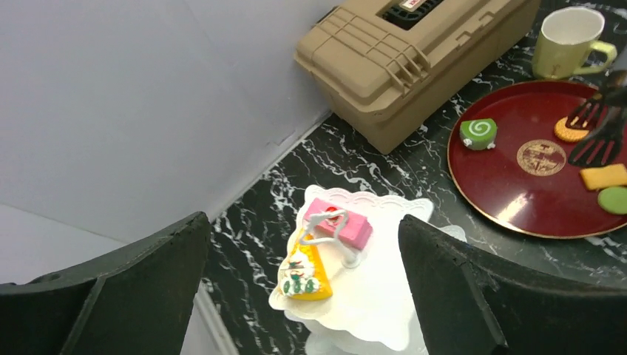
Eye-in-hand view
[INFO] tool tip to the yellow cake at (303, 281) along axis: 4.1 centimeters
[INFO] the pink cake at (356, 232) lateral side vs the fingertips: right
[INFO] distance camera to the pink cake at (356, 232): 32.0 centimeters
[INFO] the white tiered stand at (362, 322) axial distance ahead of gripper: 0.8 centimeters
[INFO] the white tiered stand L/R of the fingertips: right
